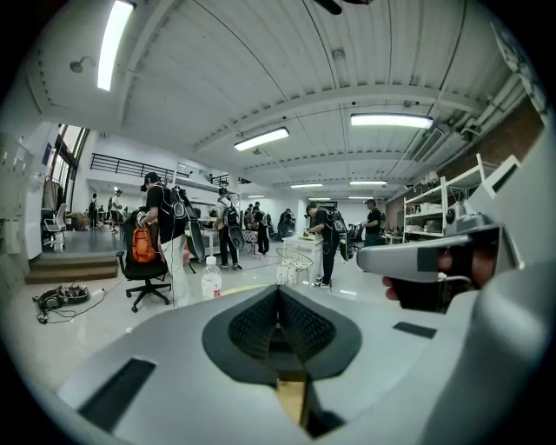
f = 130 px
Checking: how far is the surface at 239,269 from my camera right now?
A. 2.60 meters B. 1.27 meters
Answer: A. 2.60 meters
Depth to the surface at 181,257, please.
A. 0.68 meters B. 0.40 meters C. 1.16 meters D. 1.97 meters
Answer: C. 1.16 meters
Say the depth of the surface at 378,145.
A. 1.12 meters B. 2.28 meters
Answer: B. 2.28 meters
